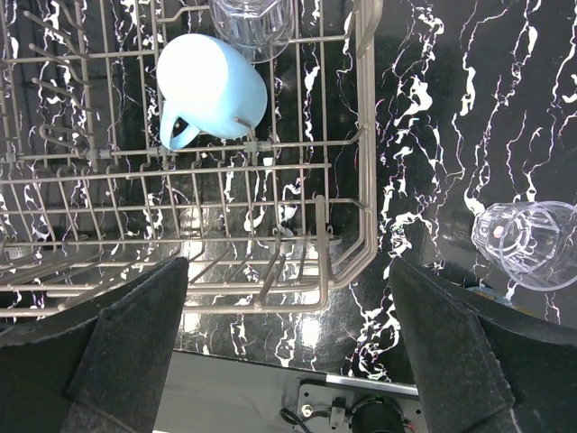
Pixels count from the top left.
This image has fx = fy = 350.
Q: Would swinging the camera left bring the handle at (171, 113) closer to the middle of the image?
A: yes
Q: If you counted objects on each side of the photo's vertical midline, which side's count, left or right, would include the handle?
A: left
